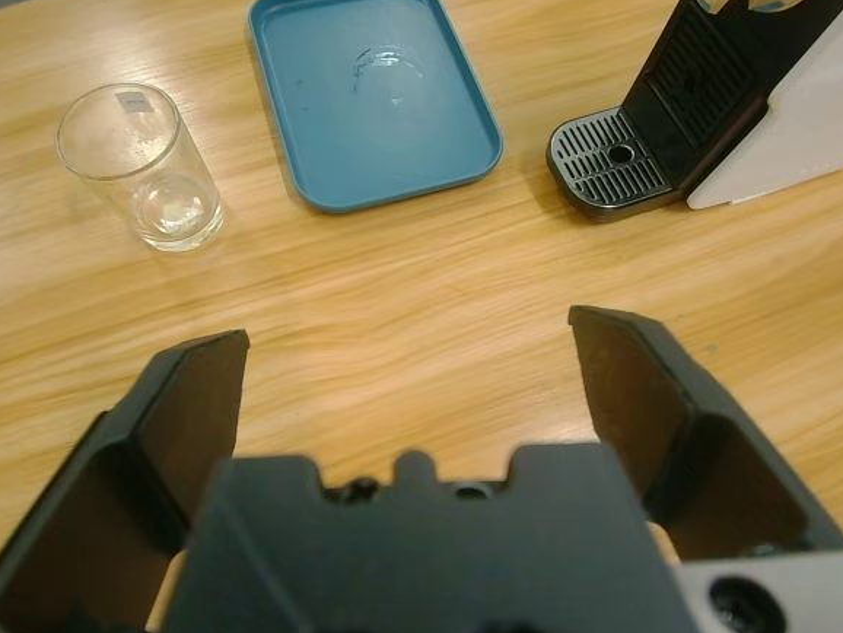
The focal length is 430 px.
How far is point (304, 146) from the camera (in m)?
0.35
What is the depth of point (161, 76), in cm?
36.4
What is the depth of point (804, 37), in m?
0.20
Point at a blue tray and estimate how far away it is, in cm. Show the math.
Position in the image: (384, 117)
Edges: (275, 112), (465, 61)
Apparent span = √((465 − 275)² + (112 − 61)²) = 197 px
True span ≈ 16.9 cm
Depth = focal length × true span / apparent span = 430 × 16.9 / 197 = 36.9 cm
